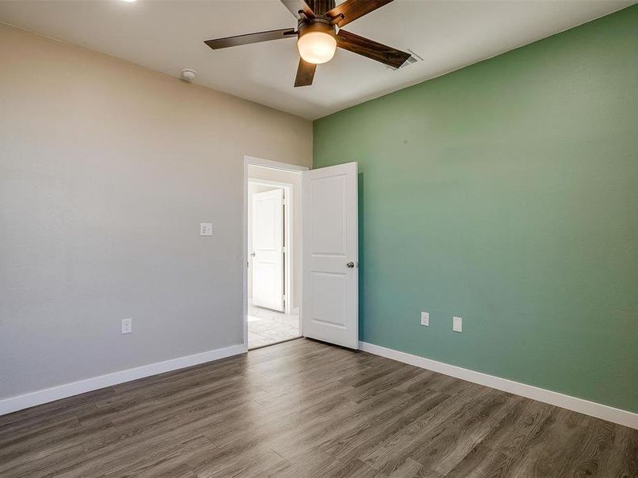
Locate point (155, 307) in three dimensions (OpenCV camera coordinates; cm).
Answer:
(-148, 62, 309)

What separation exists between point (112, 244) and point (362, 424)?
2.41 metres

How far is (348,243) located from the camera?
12.4 ft

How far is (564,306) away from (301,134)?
10.7 ft

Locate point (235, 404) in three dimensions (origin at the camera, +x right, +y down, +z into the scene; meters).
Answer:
(-0.62, 1.22, 2.51)

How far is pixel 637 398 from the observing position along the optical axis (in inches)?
86.7

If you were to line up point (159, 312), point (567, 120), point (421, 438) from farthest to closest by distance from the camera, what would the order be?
point (159, 312) → point (567, 120) → point (421, 438)

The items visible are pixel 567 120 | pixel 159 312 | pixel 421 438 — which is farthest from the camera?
pixel 159 312

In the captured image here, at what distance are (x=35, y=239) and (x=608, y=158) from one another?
4096 mm

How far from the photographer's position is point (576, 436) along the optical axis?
2107 millimetres

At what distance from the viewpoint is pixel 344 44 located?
2.02m

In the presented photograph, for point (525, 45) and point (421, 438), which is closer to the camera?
point (421, 438)

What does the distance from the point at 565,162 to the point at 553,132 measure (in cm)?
24

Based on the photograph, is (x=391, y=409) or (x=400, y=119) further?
(x=400, y=119)

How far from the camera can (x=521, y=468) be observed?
1.82 meters

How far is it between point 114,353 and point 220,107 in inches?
99.3

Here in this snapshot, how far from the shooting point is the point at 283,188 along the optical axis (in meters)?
5.72

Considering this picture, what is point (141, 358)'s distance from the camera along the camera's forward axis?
300cm

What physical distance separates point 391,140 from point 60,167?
9.72 ft

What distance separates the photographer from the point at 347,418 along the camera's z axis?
2313mm

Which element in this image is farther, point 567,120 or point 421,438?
point 567,120

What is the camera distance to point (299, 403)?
2.52 m

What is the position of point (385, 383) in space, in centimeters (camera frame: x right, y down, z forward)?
(57, 123, 289)
